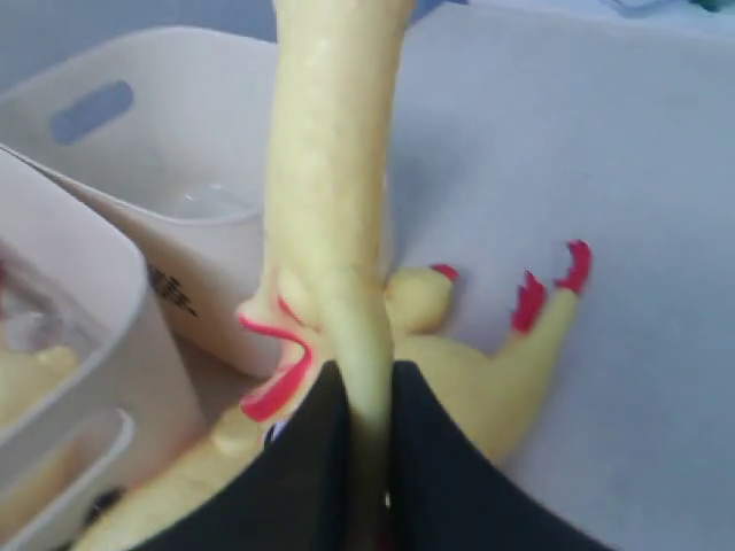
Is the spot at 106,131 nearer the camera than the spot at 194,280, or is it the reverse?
the spot at 194,280

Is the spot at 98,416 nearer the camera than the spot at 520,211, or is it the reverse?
the spot at 98,416

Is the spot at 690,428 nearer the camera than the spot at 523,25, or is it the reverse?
the spot at 690,428

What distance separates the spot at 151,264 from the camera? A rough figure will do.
318 mm

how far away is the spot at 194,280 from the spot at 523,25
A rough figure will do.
634 mm

